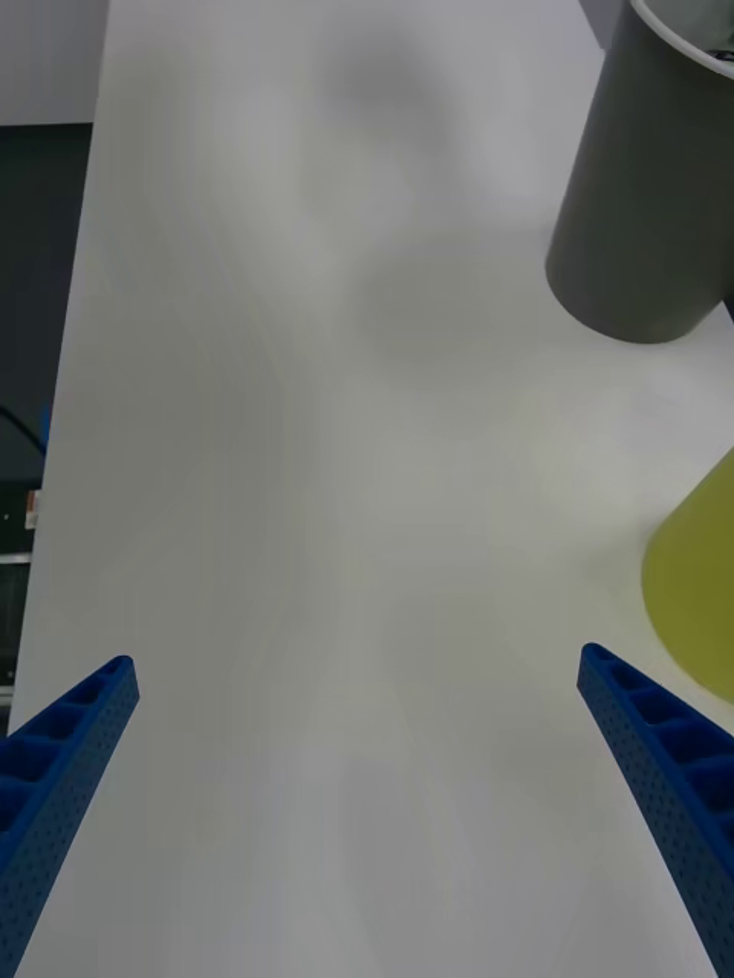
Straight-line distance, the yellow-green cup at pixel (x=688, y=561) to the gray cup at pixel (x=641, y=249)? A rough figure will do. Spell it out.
twenty-four centimetres
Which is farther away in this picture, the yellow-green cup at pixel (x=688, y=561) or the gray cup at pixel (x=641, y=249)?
the gray cup
